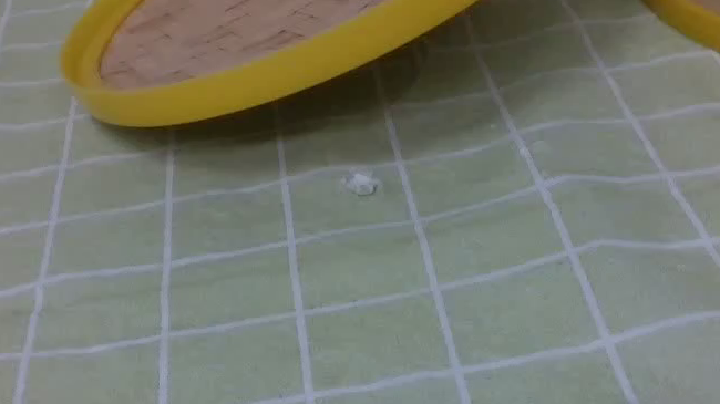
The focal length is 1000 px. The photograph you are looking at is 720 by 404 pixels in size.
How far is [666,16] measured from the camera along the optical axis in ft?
1.561

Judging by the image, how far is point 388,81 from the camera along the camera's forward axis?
470mm

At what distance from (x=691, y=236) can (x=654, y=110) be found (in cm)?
8.3

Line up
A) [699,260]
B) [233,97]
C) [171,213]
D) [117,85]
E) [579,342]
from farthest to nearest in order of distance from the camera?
1. [117,85]
2. [171,213]
3. [233,97]
4. [699,260]
5. [579,342]

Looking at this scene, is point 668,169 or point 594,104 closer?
point 668,169

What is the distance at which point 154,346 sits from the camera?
346 mm

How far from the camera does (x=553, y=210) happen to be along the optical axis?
0.374 metres

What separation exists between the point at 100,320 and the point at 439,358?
126mm

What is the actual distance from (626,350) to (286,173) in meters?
0.167

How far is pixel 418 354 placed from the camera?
12.85 inches

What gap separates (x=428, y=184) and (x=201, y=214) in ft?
0.304

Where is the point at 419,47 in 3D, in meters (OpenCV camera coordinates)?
(0.028, -0.074, 0.491)

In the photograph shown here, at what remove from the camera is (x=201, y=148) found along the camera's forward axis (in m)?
0.445

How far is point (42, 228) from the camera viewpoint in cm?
41.1

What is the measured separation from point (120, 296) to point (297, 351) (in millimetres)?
79

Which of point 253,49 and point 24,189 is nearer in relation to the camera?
point 24,189

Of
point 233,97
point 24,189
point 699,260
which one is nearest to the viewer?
point 699,260

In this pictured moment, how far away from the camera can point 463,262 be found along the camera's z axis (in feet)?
1.179

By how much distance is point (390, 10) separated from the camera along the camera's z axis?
0.366 metres

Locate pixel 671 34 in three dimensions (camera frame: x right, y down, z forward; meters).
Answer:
(0.142, -0.076, 0.470)

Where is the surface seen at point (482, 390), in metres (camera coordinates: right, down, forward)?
(0.038, 0.059, 0.310)

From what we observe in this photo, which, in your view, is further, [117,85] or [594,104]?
[117,85]

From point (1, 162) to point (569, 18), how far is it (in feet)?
0.904
